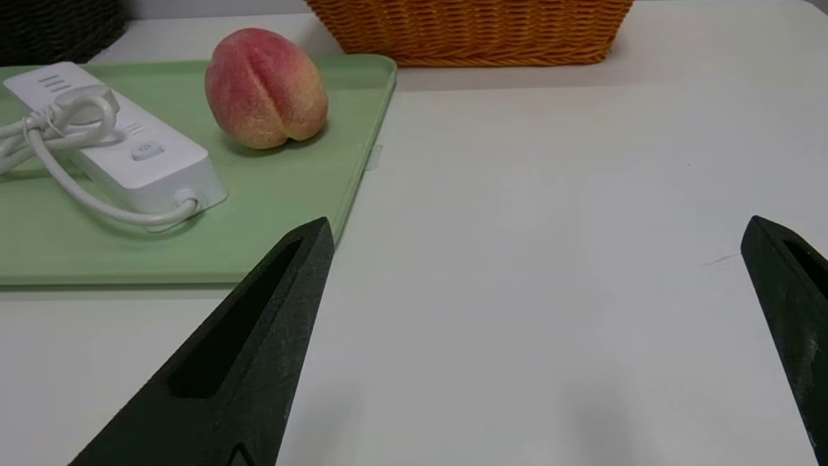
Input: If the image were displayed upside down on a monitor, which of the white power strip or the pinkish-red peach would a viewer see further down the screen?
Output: the pinkish-red peach
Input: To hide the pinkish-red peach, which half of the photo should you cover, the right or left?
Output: left
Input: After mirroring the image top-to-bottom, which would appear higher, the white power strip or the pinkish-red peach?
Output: the white power strip
